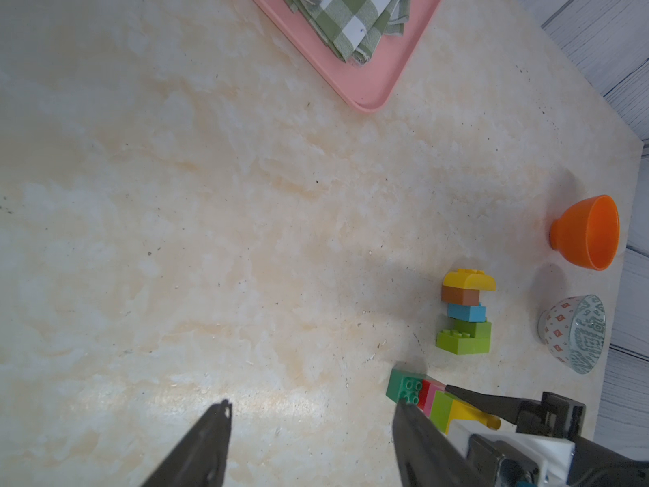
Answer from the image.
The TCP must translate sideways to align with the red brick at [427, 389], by 0.143 m to the right.
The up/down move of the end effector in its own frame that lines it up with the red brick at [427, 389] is 0.185 m down.
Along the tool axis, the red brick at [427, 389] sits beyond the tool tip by 0.158 m.
